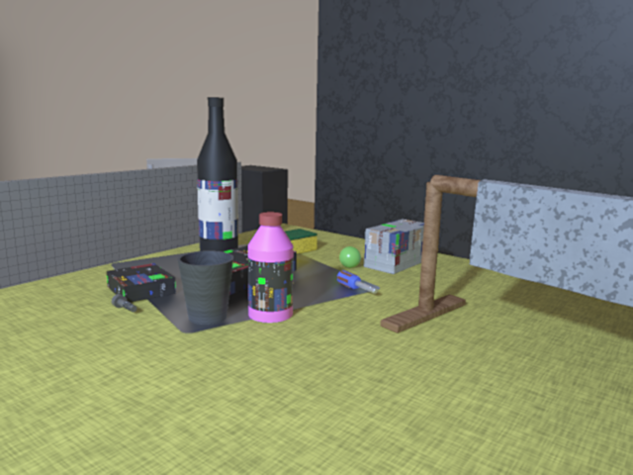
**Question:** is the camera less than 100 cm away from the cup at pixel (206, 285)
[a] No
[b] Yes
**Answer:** [b] Yes

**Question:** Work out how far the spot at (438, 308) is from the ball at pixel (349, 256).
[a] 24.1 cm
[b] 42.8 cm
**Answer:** [a] 24.1 cm

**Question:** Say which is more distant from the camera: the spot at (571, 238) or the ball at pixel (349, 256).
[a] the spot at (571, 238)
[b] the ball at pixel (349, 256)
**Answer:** [b] the ball at pixel (349, 256)

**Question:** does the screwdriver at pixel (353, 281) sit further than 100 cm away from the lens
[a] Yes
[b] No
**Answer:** [b] No

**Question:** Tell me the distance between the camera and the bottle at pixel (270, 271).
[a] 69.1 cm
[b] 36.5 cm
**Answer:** [a] 69.1 cm

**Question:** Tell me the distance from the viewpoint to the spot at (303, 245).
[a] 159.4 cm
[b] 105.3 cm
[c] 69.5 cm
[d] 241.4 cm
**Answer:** [b] 105.3 cm

